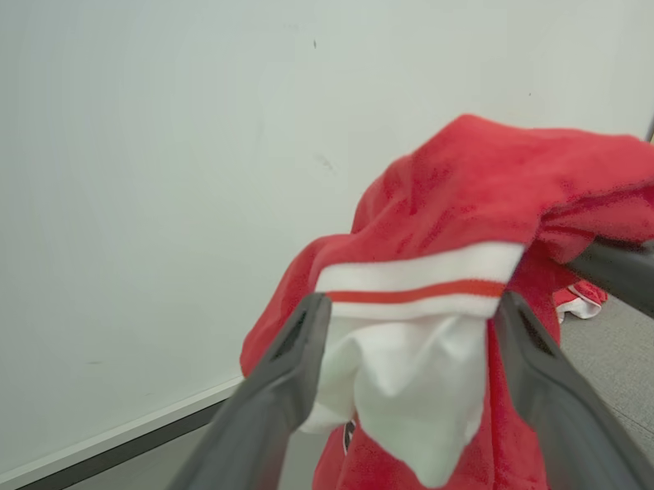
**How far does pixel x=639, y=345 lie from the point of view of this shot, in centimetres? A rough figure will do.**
40

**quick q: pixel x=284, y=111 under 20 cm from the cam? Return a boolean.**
False

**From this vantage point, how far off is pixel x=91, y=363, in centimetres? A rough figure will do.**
58

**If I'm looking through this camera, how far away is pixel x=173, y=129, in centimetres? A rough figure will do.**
51

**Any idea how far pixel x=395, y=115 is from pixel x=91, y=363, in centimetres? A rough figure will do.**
57

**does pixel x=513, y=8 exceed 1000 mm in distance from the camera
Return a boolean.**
False

